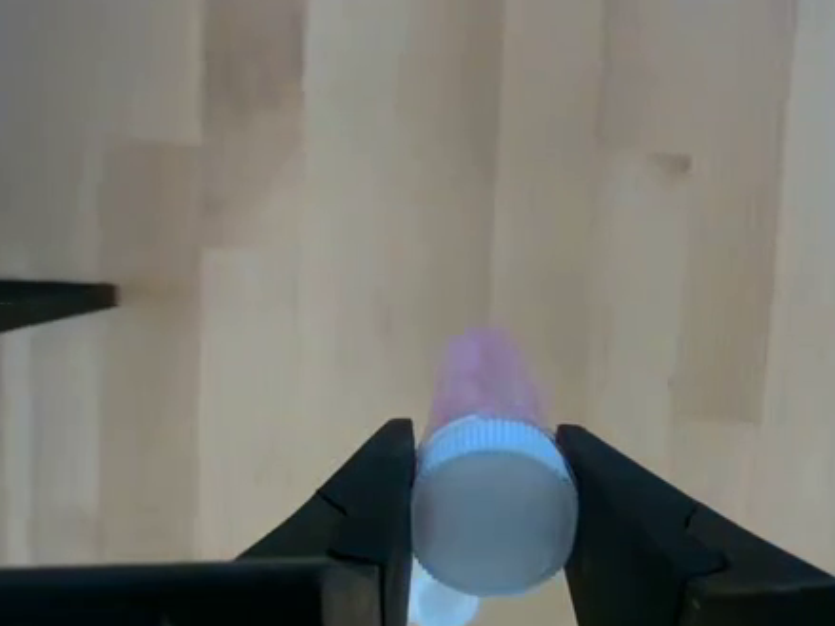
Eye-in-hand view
- sideways move to the pink medicine bottle at (484, 381): 0.2 centimeters to the left
- Up/down to aim the fingers at the pink medicine bottle at (484, 381) (camera frame): Up
- estimated depth of the pink medicine bottle at (484, 381): 11.0 centimeters
